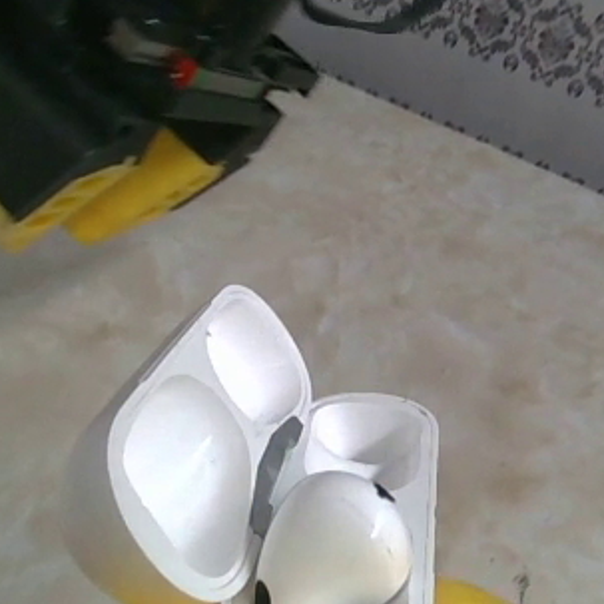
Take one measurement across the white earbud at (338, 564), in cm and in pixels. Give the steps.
Physical span ≈ 1.4 cm
Endpoints: (264, 540), (402, 586)
Span in the image = √((402 - 264)² + (586 - 540)²) = 145 px
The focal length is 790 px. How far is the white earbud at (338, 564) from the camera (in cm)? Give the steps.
Depth = focal length × physical span / span in the image = 790 × 1.4 / 145 = 7.6 cm
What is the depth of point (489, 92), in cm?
70.2
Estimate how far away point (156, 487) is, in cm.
7.8
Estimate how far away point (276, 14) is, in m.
0.222
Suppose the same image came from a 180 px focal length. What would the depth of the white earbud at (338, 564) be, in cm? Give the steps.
Depth = focal length × physical span / span in the image = 180 × 1.4 / 145 = 1.7 cm
